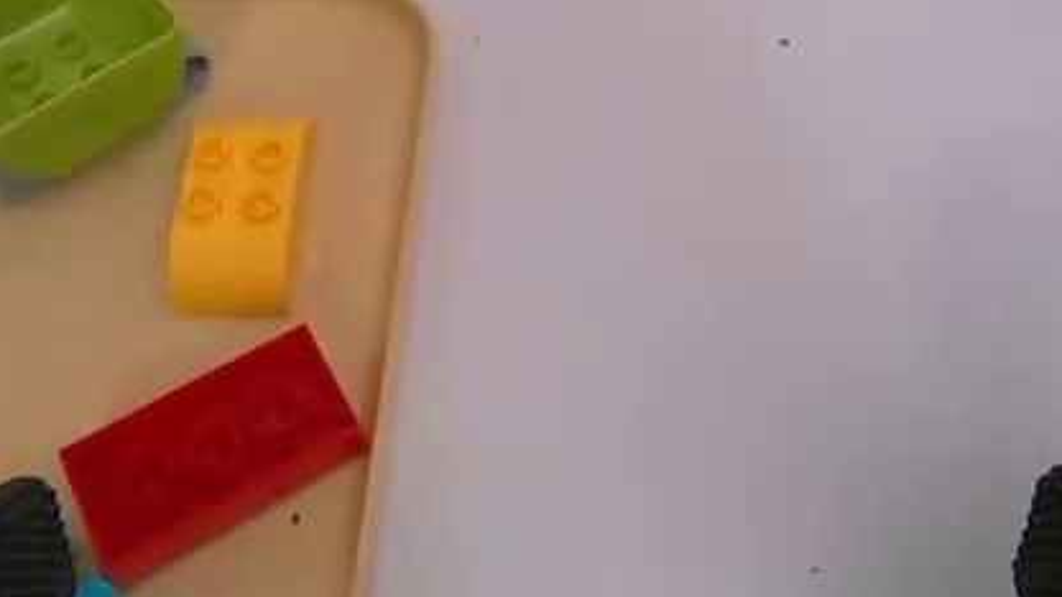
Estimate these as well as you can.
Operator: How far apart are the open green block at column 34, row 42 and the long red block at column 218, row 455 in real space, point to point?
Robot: Around 14.6 centimeters
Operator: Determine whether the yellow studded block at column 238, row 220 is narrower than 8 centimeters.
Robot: Yep
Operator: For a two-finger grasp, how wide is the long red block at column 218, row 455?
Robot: Around 3.6 centimeters
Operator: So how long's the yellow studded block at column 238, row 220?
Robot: Around 5.7 centimeters
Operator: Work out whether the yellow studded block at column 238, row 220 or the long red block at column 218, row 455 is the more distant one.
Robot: The yellow studded block
